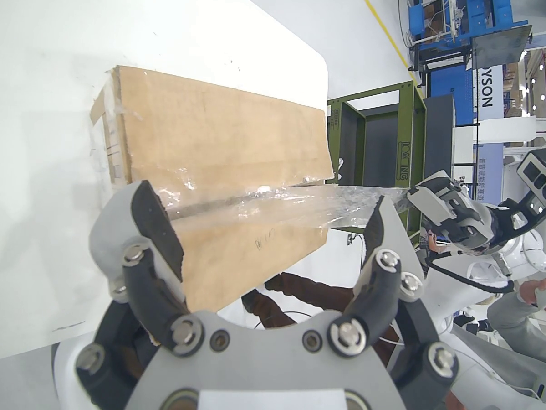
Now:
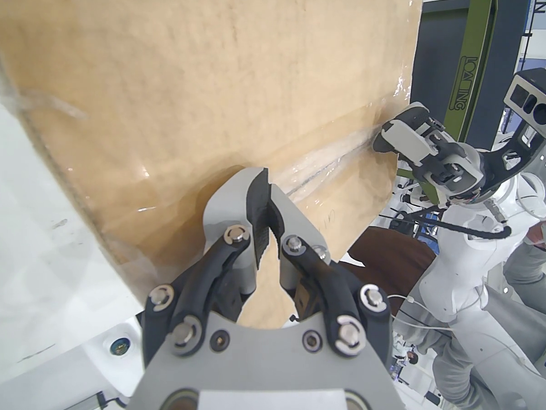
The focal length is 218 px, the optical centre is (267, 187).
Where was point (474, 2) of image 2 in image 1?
[401, 107]
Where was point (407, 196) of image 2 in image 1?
hidden
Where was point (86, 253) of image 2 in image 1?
hidden
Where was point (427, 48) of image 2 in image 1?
[379, 139]
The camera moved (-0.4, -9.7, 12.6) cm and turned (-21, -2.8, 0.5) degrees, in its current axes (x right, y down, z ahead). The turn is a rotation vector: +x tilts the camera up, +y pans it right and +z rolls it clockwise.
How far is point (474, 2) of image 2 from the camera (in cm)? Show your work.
Match in image 1: (401, 107)
Lens distortion: too large to triangulate
Estimated depth ≈ 54.4 cm
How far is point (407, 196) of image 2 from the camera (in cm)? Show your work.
Match in image 1: hidden, so can't triangulate
Estimated depth ≈ 315.9 cm
